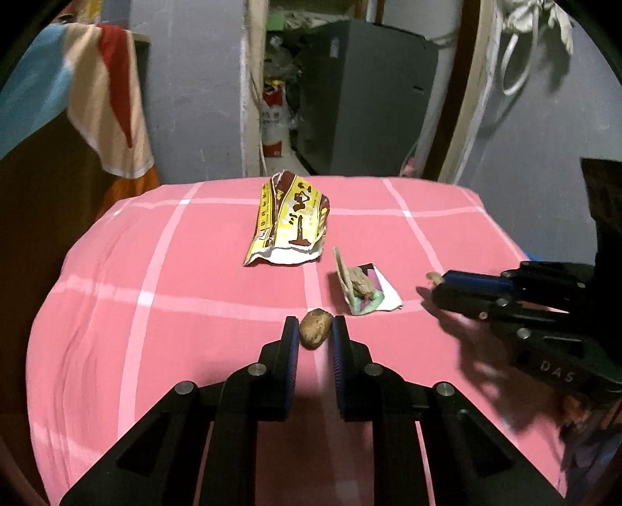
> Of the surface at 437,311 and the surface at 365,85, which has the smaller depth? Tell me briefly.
Closer: the surface at 437,311
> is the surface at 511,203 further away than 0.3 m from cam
yes
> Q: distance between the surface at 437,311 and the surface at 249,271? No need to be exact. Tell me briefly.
I'd say 0.13 m.
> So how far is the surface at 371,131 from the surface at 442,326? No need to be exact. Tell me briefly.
Estimated: 1.02 m.
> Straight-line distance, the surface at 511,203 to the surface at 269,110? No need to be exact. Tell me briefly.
Roughly 1.32 m in a straight line.
